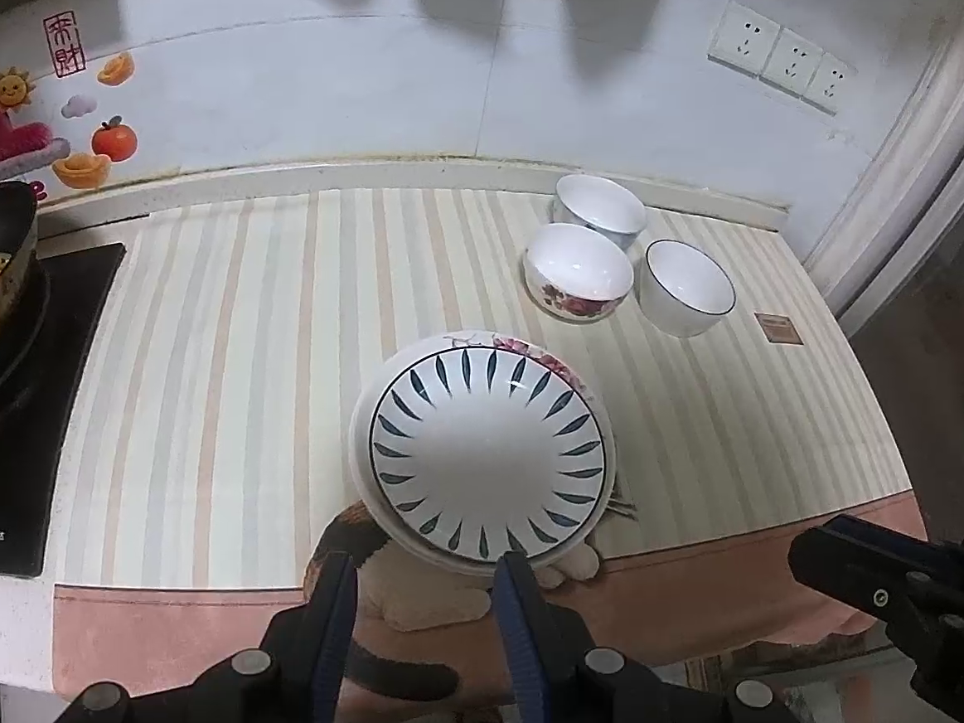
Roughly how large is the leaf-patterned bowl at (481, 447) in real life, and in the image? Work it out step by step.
True span ~ 20.8 cm
Opposite edges: (356, 407), (607, 499)
Span in pixels = sqrt((607 - 356)**2 + (499 - 407)**2) = 267 px
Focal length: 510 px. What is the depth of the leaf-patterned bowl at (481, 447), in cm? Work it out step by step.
Distance = focal length * true span / span in pixels = 510 * 20.8 / 267 = 39.7 cm
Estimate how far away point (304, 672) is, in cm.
7.7
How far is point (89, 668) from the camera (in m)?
0.31
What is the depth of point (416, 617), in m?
0.36
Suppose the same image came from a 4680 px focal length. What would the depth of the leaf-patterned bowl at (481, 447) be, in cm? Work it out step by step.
Distance = focal length * true span / span in pixels = 4680 * 20.8 / 267 = 364.6 cm
